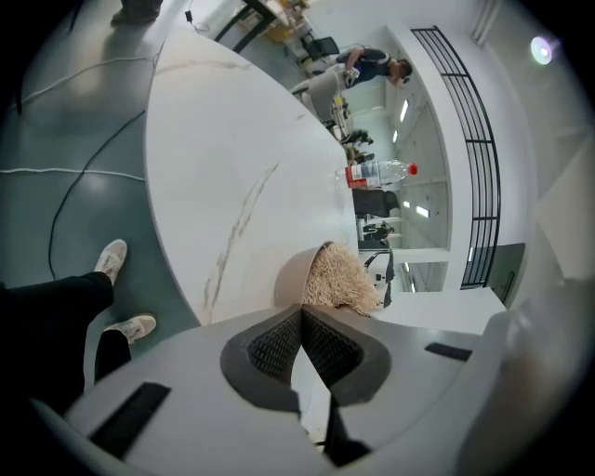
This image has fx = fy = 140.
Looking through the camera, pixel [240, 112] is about 11 centimeters away.
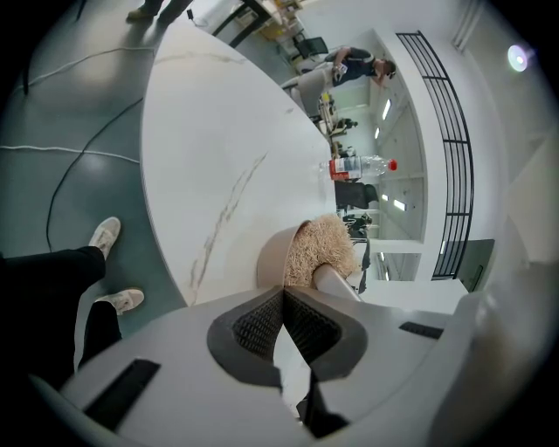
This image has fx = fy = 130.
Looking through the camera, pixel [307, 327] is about 7 centimeters away.
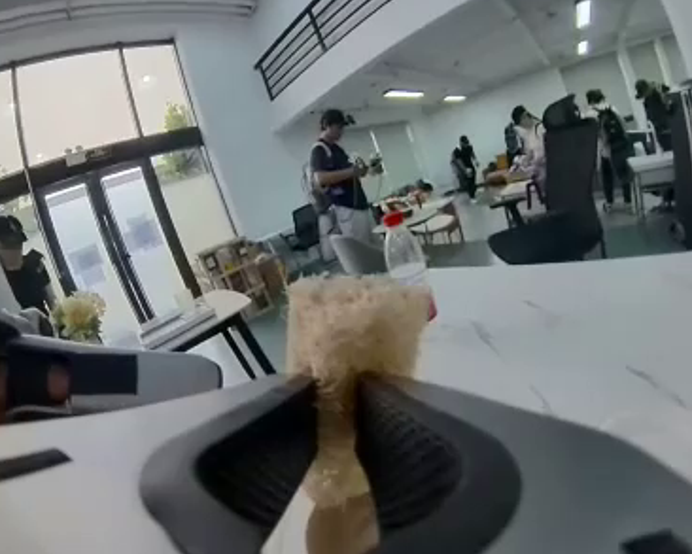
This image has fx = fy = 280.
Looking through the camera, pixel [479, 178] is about 607 centimeters away.
